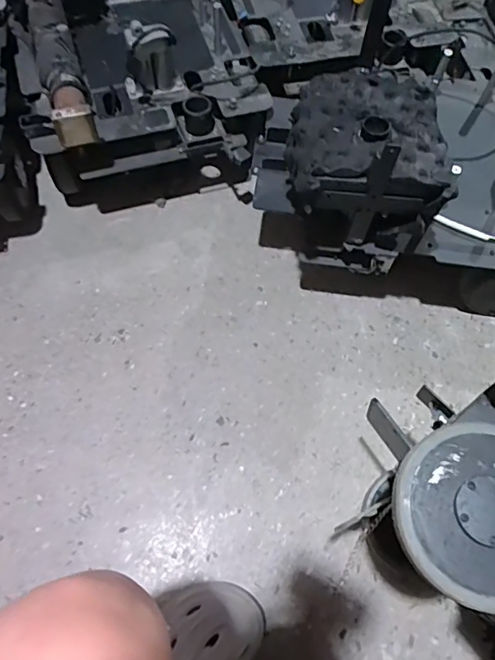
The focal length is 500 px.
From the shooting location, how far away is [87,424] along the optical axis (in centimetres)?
82.7

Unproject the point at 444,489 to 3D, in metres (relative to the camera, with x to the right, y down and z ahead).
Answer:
(0.167, 0.134, 0.428)

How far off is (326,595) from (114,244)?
0.702m

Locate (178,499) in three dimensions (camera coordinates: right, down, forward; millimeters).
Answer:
(-103, 255, 779)

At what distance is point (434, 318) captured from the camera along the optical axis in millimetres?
914

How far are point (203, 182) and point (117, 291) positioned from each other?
29.8cm

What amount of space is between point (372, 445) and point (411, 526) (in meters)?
0.400

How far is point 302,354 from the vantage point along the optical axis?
2.873ft

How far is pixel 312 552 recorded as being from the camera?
0.751 meters

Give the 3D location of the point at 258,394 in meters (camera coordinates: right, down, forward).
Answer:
(0.018, 0.107, 0.848)

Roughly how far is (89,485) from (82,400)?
138 mm

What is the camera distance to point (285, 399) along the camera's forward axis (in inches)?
33.25

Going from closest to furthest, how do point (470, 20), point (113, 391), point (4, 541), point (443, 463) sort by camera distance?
point (443, 463)
point (4, 541)
point (113, 391)
point (470, 20)

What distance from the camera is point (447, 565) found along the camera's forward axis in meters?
0.407

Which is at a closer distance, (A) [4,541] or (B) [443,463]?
(B) [443,463]

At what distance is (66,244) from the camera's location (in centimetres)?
97.1

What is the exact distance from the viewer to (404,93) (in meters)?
0.696

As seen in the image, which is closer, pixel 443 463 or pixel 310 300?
pixel 443 463

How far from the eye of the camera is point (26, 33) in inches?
37.44

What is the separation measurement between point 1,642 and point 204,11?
41.82 inches

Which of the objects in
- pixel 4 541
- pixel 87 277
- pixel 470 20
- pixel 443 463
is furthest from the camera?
pixel 470 20

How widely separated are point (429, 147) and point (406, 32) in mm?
470
